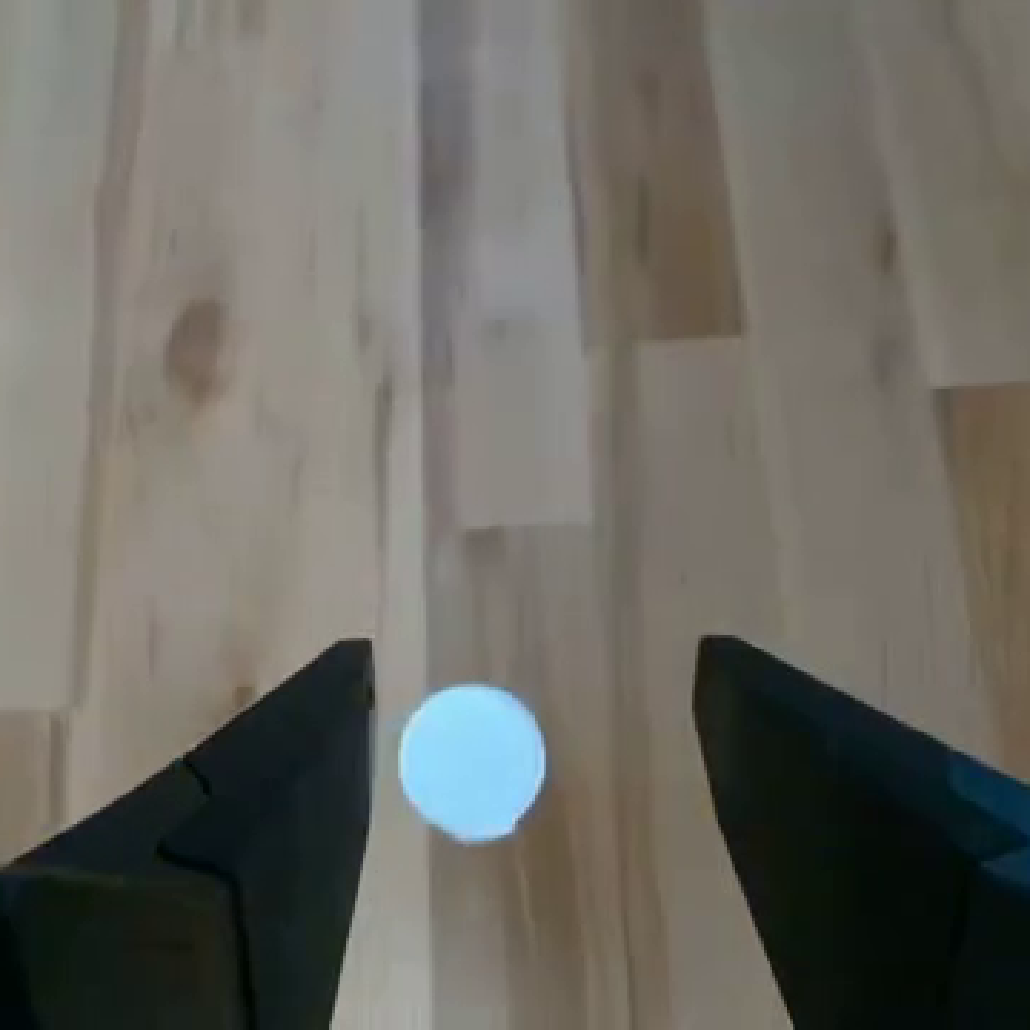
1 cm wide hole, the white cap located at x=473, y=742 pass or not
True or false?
False.
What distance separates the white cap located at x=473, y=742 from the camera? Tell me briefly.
16 cm or so.
